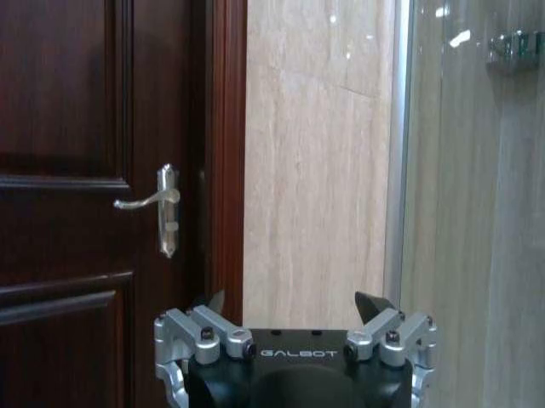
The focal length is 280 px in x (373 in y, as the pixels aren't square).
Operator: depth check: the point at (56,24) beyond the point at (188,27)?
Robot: No.
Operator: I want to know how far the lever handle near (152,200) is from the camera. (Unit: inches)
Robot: 21.8 inches.
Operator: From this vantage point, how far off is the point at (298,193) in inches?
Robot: 25.3 inches.
